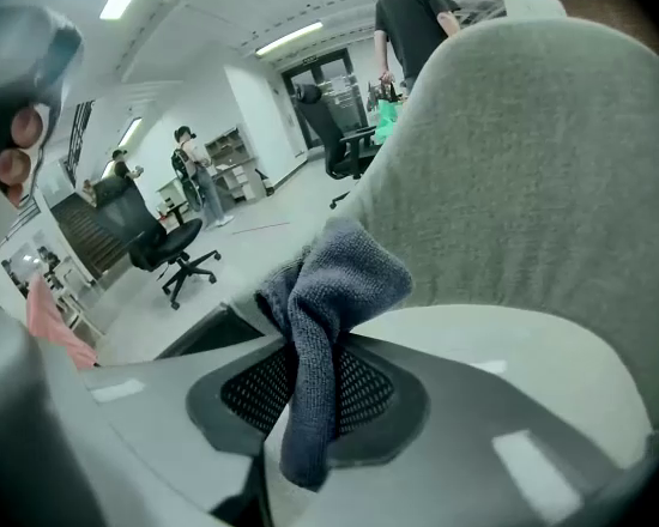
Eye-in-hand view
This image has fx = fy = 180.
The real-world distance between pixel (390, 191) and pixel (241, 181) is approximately 3.0 meters.
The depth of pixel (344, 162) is 1.2 meters.
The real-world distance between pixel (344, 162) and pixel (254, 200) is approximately 2.1 meters.
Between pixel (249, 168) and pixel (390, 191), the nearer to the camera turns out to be pixel (390, 191).
